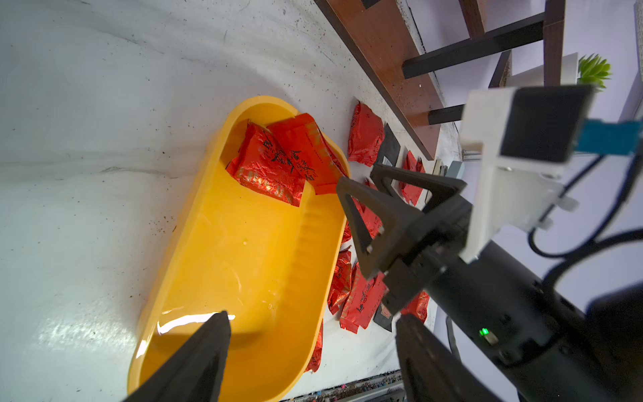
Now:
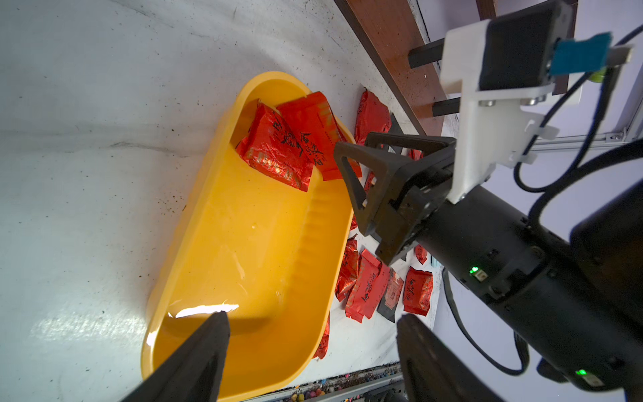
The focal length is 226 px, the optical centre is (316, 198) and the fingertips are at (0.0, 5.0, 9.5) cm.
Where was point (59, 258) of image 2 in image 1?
[51, 282]
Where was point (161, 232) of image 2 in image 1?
[152, 252]
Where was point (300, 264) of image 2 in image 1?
[292, 278]
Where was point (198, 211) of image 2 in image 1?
[187, 230]
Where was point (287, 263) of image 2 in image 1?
[280, 277]
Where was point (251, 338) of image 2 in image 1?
[242, 354]
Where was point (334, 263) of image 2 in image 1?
[325, 278]
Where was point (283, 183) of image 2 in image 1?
[274, 199]
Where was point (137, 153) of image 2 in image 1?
[128, 176]
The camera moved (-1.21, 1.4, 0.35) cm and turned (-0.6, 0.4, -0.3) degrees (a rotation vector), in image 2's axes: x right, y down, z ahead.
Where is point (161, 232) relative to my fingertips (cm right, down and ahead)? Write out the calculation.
Match in image 1: (152, 252)
Lens distortion: small, but non-square pixels can throw off triangulation
Depth by eye ≈ 18.8 cm
Right of the camera ≈ -12.8 cm
Down from the camera ≈ 2.7 cm
Offset = (right, down, depth) − fingertips = (-12.8, 2.7, 18.8) − (0.0, 5.0, 9.5) = (-12.8, -2.3, 9.3) cm
Between the fingers? no
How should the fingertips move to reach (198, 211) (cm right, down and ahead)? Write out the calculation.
Match in image 1: (187, 230)
Lens distortion: small, but non-square pixels can throw off triangulation
Depth by eye ≈ 14.5 cm
Right of the camera = (x − centre x) × depth / focal length = (198 − 316) × 14.5 / 226 = -7.6 cm
Down from the camera = (y − centre y) × depth / focal length = (211 − 198) × 14.5 / 226 = 0.8 cm
Offset = (right, down, depth) − fingertips = (-7.6, 0.8, 14.5) − (0.0, 5.0, 9.5) = (-7.6, -4.2, 5.0) cm
Between the fingers? no
